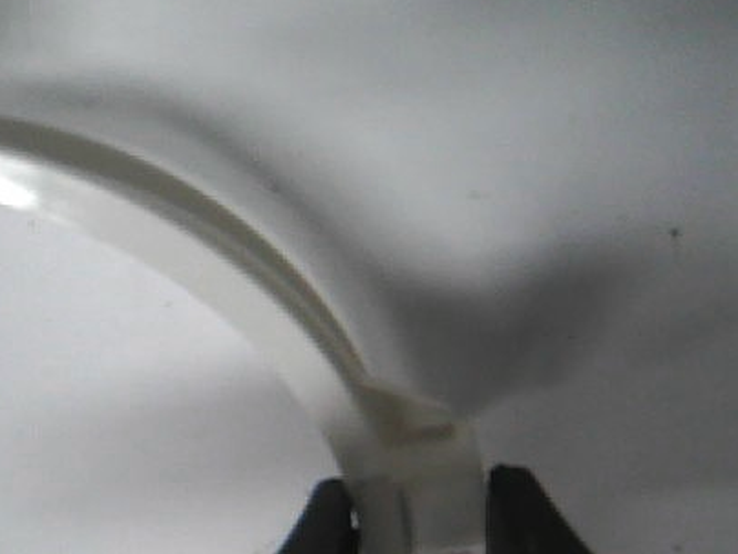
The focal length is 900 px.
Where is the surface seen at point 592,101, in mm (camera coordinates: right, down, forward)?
(32, -25, 128)

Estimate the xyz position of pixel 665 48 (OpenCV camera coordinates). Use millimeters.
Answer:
(42, -32, 126)

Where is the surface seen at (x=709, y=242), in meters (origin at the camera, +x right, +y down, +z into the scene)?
(0.051, -0.005, 0.133)

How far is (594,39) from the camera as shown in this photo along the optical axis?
4.95 inches

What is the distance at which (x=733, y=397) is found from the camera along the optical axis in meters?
0.14

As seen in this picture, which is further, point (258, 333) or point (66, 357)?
point (66, 357)

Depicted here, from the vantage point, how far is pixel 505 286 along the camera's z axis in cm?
13.6

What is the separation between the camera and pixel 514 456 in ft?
0.47

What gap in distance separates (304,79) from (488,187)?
0.03 meters

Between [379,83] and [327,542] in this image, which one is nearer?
[327,542]

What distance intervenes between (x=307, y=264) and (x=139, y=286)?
0.084 feet

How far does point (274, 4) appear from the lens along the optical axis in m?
0.13

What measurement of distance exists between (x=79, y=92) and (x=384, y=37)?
4.4cm

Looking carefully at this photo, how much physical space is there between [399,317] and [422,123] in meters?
0.03

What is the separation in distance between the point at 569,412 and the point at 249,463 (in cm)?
5.2

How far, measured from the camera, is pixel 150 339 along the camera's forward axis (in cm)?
14.1

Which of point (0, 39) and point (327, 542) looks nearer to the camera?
point (327, 542)

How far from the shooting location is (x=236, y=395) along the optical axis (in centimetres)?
14.3

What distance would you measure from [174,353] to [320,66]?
49 millimetres

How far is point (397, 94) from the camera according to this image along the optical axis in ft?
0.42

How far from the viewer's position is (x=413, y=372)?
140mm
